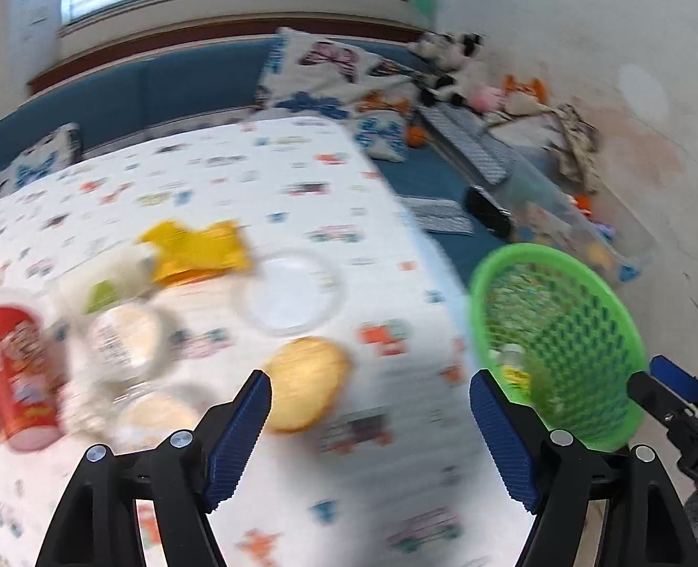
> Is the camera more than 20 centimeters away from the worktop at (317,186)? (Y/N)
Y
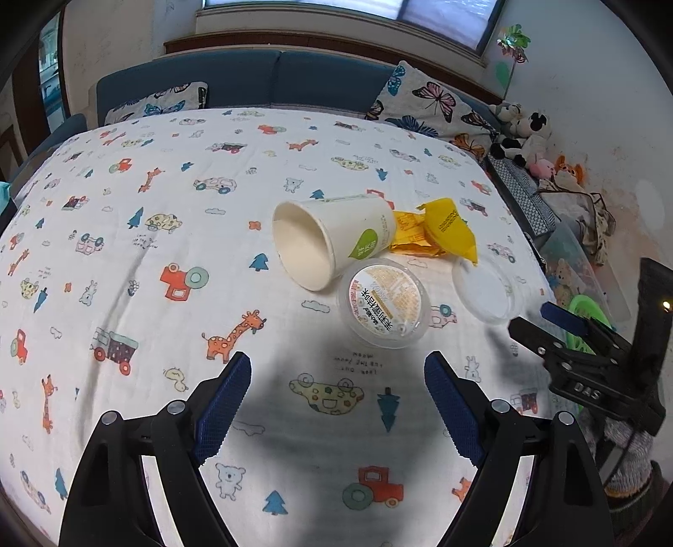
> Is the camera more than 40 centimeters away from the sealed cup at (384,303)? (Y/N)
N
